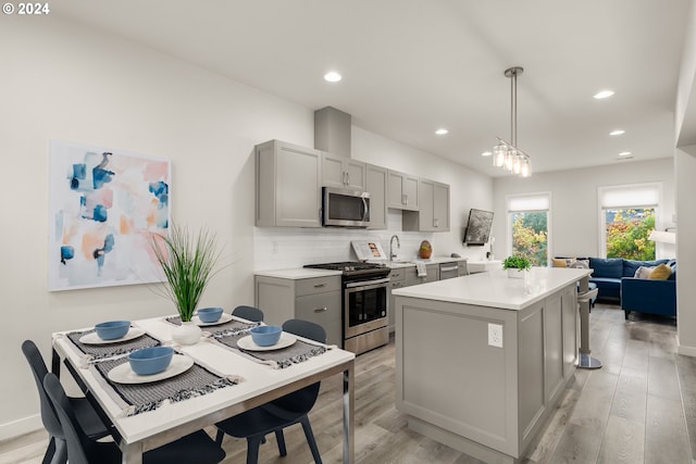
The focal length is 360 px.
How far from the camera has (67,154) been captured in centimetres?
251

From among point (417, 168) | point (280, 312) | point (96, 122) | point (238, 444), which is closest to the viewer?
point (238, 444)

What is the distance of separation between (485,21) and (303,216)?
2.32 m

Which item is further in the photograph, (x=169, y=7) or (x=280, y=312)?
(x=280, y=312)

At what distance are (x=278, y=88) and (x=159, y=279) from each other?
219 centimetres

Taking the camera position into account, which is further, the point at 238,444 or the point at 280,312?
the point at 280,312

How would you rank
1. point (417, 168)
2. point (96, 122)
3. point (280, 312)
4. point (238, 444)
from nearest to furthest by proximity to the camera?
point (238, 444) < point (96, 122) < point (280, 312) < point (417, 168)

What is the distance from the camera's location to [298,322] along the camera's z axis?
200 centimetres

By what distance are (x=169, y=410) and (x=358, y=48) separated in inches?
112

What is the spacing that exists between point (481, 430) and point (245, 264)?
250 centimetres

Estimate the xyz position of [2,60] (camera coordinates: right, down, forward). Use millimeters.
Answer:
(-2200, -1095, 2301)

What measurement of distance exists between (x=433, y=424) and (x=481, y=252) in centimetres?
650

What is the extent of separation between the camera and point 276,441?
2.27 m

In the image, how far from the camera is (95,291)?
266 cm

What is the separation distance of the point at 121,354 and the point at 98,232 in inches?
58.0

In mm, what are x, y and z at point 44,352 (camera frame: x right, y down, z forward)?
(-2078, 825, 2469)

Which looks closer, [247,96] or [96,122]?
[96,122]

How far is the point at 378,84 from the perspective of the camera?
3639 mm

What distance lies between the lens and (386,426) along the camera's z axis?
2486 mm

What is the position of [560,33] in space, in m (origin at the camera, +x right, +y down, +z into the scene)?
(1.61, -1.50, 2.73)

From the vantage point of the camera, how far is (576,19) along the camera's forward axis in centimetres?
256

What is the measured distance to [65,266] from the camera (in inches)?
98.4

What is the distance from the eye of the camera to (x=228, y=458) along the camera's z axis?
2.11 m
